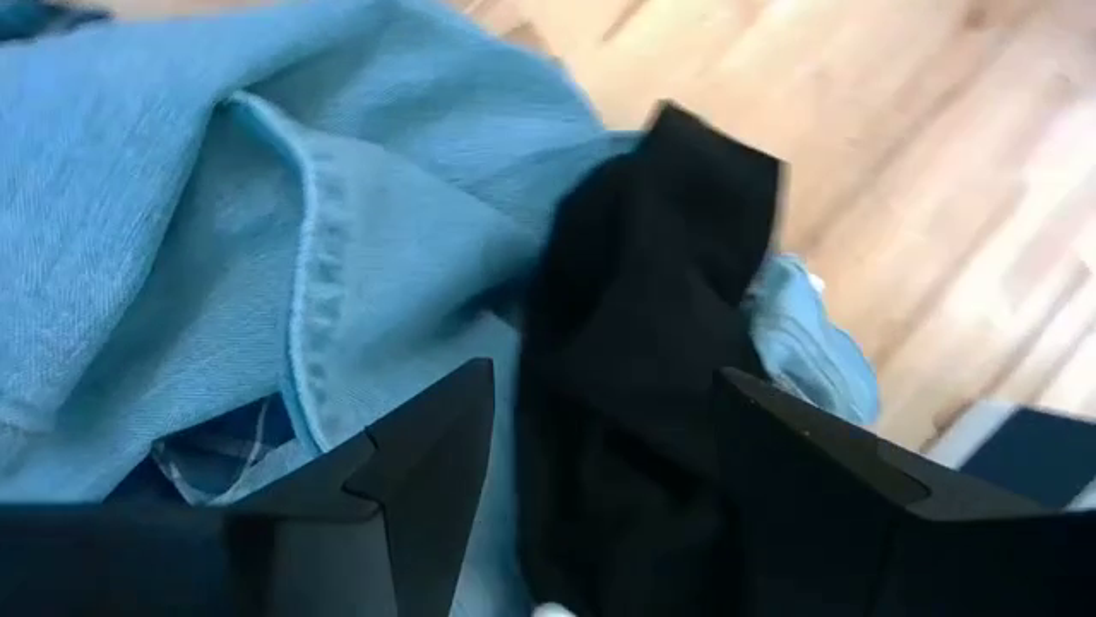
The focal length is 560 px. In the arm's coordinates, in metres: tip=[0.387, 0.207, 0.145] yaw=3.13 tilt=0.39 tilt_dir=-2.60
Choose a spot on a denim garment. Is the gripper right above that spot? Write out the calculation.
Denim garment: at (816, 362)
Going straight down, the gripper lands at: (523, 350)
Error right in the image ≈ 0.149 m
Error up in the image ≈ -0.025 m
Image right, in the arm's axes = (cos(yaw), sin(yaw)) = (cos(3.13), sin(3.13)) = (-1.000, 0.012)
Image up, in the arm's axes = (-sin(yaw), cos(yaw)) = (-0.012, -1.000)
Move = error right × image right + error up × image up = 0.149 × (-1.000, 0.012) + (-0.025) × (-0.012, -1.000) = (-0.149, 0.027) m
New position = tip + move = (0.387, 0.207) + (-0.149, 0.027) = (0.238, 0.234) m
Length of the move = √((-0.149)² + 0.027²) = 0.151 m
Lined up (within 0.02 m)? 0.151 ≥ 0.02, so no
